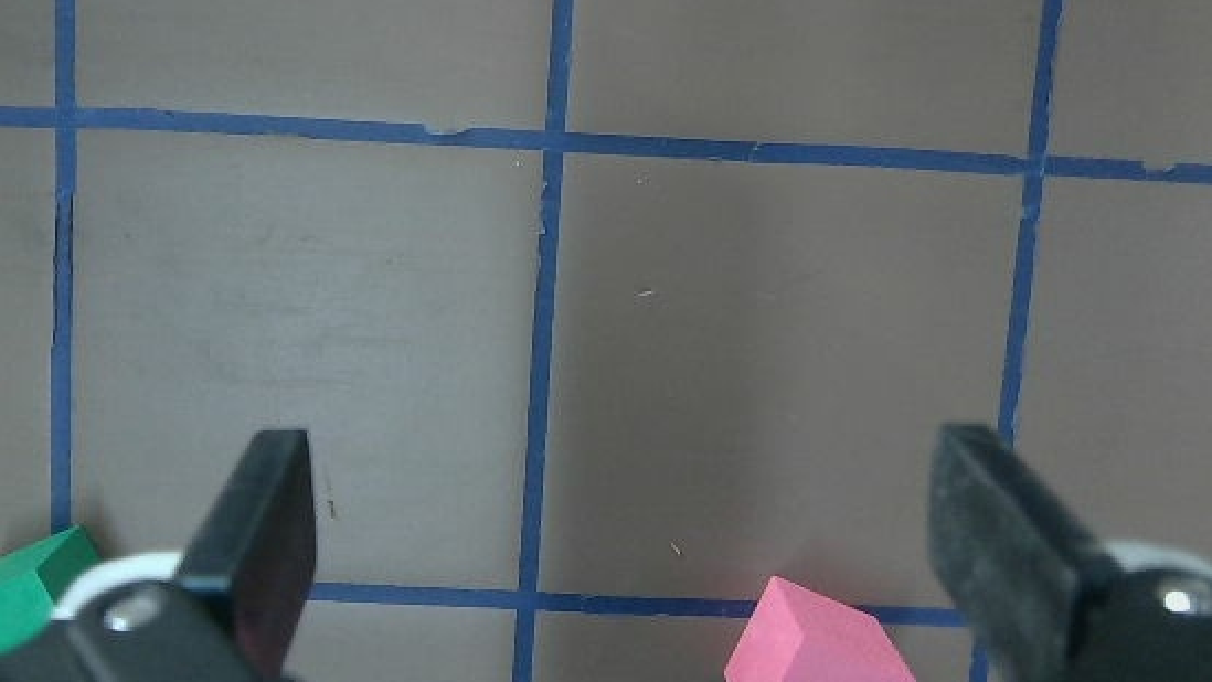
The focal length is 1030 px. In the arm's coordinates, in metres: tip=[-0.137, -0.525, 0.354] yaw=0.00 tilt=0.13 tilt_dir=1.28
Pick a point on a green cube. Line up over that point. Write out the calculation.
Green cube: at (25, 590)
Going straight down, the gripper lands at: (559, 219)
Error right in the image ≈ -0.246 m
Error up in the image ≈ -0.162 m
Image right, in the arm's axes = (cos(yaw), sin(yaw)) = (cos(0.00), sin(0.00)) = (1.000, 0.000)
Image up, in the arm's axes = (-sin(yaw), cos(yaw)) = (0.000, 1.000)
Move = error right × image right + error up × image up = -0.246 × (1.000, 0.000) + (-0.162) × (0.000, 1.000) = (-0.246, -0.162) m
Goal = tip + move = (-0.137, -0.525) + (-0.246, -0.162) = (-0.383, -0.687) m
Distance to move = √((-0.246)² + (-0.162)²) = 0.295 m
Lined up already (within 0.02 m)? 0.295 ≥ 0.02, so no
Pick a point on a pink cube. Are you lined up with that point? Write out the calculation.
Pink cube: at (820, 672)
Going straight down, the gripper lands at: (559, 219)
Error right in the image ≈ 0.115 m
Error up in the image ≈ -0.204 m
Image right, in the arm's axes = (cos(yaw), sin(yaw)) = (cos(0.00), sin(0.00)) = (1.000, 0.000)
Image up, in the arm's axes = (-sin(yaw), cos(yaw)) = (0.000, 1.000)
Move = error right × image right + error up × image up = 0.115 × (1.000, 0.000) + (-0.204) × (0.000, 1.000) = (0.115, -0.204) m
Goal = tip + move = (-0.137, -0.525) + (0.115, -0.204) = (-0.022, -0.729) m
Distance to move = √(0.115² + (-0.204)²) = 0.234 m
Lined up (within 0.02 m)? 0.234 ≥ 0.02, so no
